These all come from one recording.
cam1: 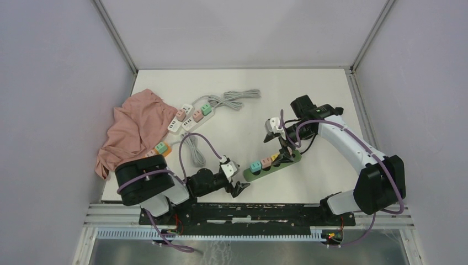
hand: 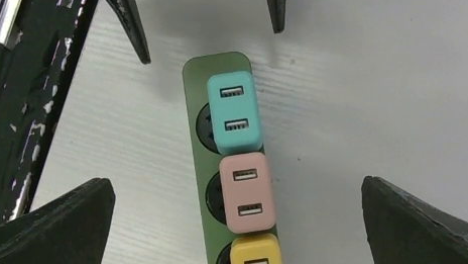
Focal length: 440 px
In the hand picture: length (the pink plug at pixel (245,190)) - 1.6 inches
